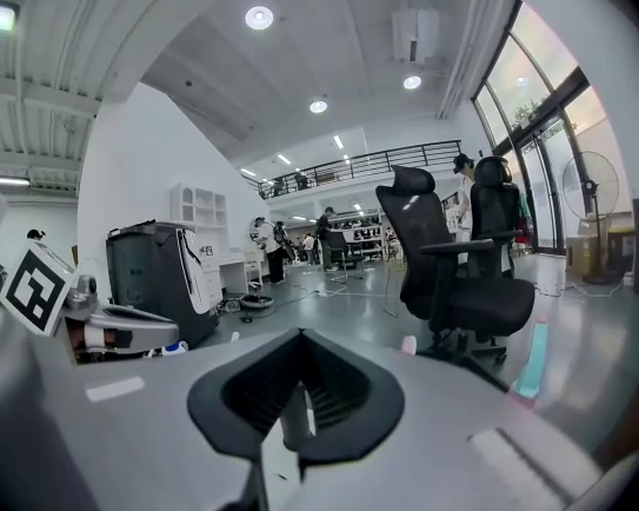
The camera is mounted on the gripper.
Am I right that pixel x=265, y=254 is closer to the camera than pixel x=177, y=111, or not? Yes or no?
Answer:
no
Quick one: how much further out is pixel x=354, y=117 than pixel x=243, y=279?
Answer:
6.6 ft
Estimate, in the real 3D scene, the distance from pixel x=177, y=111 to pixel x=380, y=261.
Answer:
19.6 ft
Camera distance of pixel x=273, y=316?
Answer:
6.3 ft
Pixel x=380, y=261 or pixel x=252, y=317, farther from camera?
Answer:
pixel x=380, y=261
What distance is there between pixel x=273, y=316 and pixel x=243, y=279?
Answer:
4.3 ft
